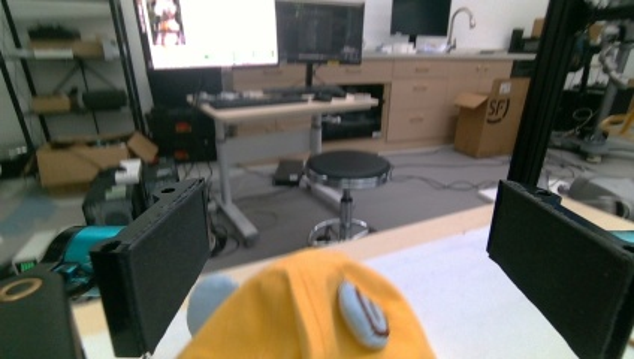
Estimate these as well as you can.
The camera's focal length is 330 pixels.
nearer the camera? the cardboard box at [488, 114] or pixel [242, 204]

Pixel [242, 204]

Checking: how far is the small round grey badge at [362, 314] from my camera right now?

0.19m

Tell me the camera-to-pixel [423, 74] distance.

2.75m

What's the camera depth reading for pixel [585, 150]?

2.85m

